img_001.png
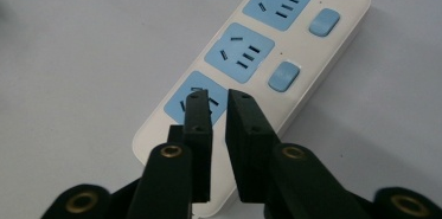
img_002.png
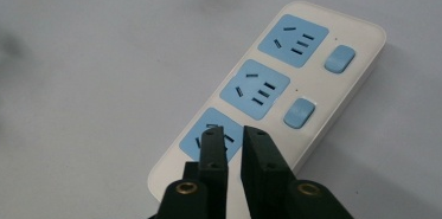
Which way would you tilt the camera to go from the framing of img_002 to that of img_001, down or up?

Down.

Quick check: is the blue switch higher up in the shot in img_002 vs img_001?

No.

